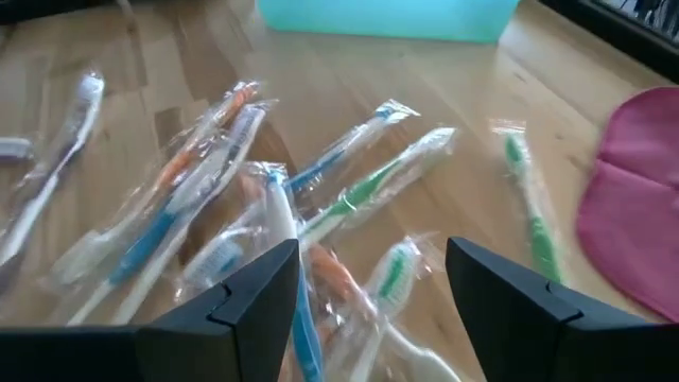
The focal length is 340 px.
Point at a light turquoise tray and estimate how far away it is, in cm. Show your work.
Position in the image: (463, 20)
Endpoints: (265, 21), (508, 21)
Apparent span = 508 - 265 = 243 px
Real span ~ 22.8 cm
Distance from the camera = focal length * real span / apparent span = 340 * 22.8 / 243 = 31.9 cm
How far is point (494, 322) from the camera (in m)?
0.08
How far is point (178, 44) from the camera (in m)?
0.34
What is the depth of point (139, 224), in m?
0.21
